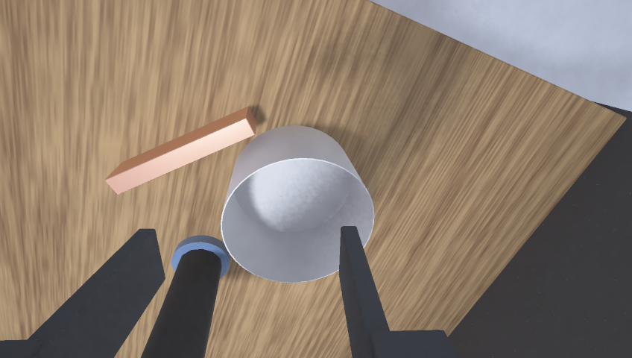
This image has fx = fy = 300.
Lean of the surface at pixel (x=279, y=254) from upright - 1°
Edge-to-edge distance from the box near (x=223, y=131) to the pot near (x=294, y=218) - 0.7 inches
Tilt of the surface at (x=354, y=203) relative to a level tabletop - 89°
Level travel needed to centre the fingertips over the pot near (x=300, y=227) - 5.8 inches
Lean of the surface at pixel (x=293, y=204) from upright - 90°
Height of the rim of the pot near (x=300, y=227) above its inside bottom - 4.2 inches
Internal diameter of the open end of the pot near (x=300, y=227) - 7.1 inches
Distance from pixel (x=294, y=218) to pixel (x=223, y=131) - 7.5 inches
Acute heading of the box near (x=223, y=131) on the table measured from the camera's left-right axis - 22°
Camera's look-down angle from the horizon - 60°
